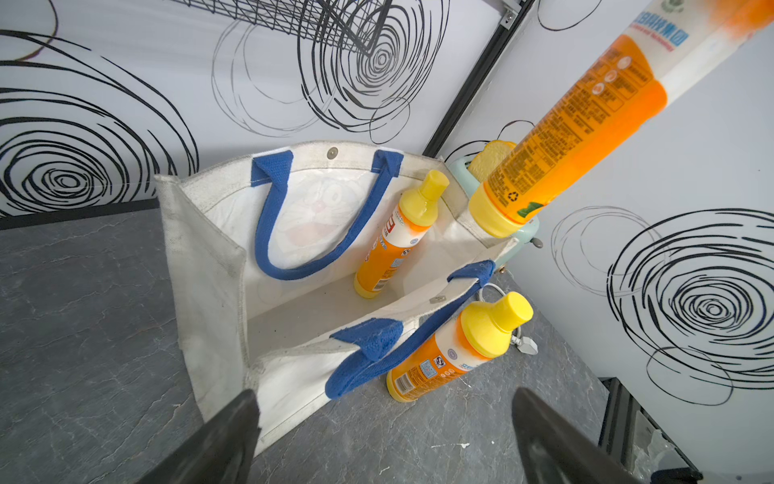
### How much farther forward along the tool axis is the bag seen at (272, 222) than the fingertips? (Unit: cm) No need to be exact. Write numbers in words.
Eighteen centimetres.

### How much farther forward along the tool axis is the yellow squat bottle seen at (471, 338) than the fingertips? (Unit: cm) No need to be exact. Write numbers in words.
Fourteen centimetres.

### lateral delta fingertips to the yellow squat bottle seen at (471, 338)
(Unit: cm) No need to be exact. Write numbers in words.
Nine centimetres right.

